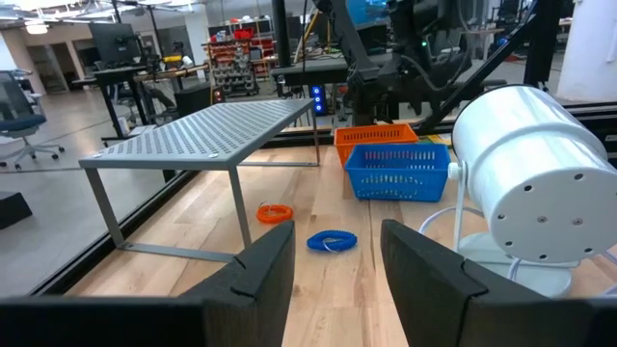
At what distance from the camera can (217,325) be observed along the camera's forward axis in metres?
0.04

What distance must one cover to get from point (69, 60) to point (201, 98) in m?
1.89

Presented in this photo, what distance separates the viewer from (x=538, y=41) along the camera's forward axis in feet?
2.01

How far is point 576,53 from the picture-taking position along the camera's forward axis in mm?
3337

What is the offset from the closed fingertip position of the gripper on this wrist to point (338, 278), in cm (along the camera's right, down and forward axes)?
(2.0, 9.2, 23.0)

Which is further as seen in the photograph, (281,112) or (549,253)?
(281,112)

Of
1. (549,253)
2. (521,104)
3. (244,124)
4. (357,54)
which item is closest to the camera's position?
(549,253)

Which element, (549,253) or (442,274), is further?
(549,253)

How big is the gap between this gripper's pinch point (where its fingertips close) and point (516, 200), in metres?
0.18

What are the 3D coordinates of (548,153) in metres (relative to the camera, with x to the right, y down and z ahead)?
(0.170, -0.016, 0.221)

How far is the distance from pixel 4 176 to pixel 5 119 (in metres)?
0.67

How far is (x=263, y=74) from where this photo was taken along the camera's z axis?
4.16 meters

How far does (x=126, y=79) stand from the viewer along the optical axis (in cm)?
345.1

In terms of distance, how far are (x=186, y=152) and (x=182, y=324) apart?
0.35m

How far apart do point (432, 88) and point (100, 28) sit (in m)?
4.03

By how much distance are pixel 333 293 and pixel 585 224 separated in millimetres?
217

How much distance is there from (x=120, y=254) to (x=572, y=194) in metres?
0.50

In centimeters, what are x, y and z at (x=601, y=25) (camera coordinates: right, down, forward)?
(293.5, -152.9, 313.9)

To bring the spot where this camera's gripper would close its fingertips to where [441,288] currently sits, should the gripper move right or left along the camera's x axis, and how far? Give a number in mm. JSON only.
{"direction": "right", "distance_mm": 18}

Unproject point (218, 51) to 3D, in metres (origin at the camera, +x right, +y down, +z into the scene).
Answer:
(-1.194, -1.604, 3.991)

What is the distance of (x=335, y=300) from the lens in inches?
12.26

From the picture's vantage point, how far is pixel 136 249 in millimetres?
430

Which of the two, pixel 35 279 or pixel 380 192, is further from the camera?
pixel 35 279

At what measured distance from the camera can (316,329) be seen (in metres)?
0.28

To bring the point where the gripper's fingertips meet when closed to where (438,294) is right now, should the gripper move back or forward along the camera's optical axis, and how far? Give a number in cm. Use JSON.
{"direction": "back", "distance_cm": 4.0}

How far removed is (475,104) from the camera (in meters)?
0.32

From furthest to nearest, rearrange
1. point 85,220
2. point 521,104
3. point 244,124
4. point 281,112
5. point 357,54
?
point 85,220 → point 357,54 → point 281,112 → point 244,124 → point 521,104
